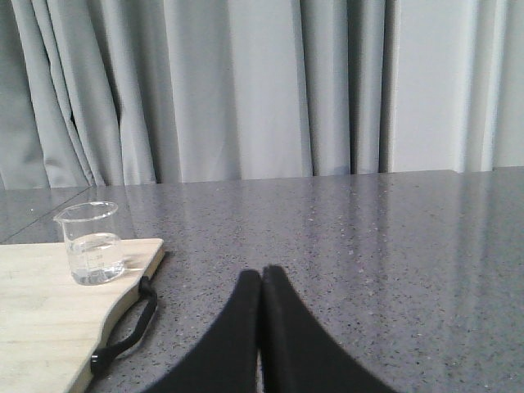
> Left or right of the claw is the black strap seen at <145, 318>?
Confirmed: left.
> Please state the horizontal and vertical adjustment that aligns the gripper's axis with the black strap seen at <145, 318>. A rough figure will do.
The gripper should go 9 cm to the left and 13 cm down.
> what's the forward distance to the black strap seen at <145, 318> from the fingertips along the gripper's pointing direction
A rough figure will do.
Roughly 16 cm.
